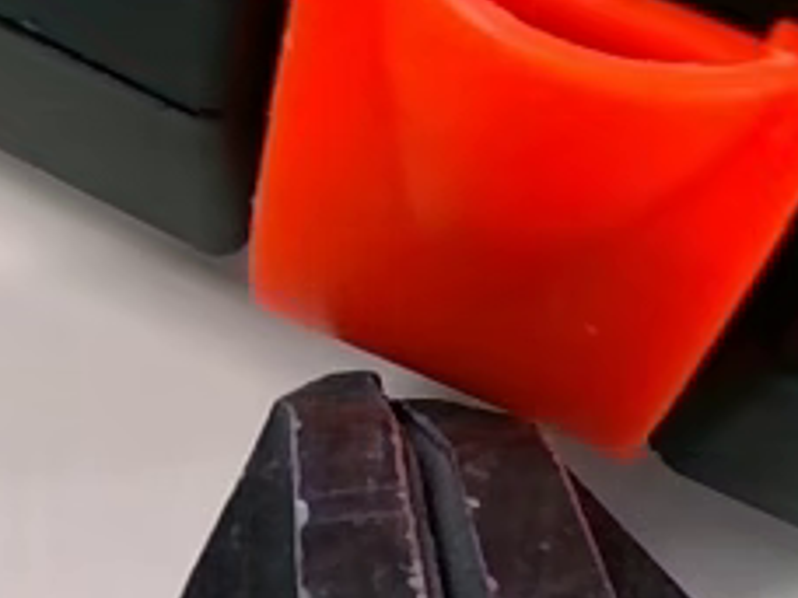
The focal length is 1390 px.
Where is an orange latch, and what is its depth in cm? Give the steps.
Pixel: (540, 169)
Opposite edges: (284, 33), (790, 227)
Span in pixels = √((790 − 284)² + (227 − 33)²) = 542 px
Real span ≈ 2.7 cm
Depth = focal length × real span / span in pixels = 1390 × 2.7 / 542 = 6.9 cm
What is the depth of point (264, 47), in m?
0.08
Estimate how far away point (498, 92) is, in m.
0.07
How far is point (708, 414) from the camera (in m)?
0.09
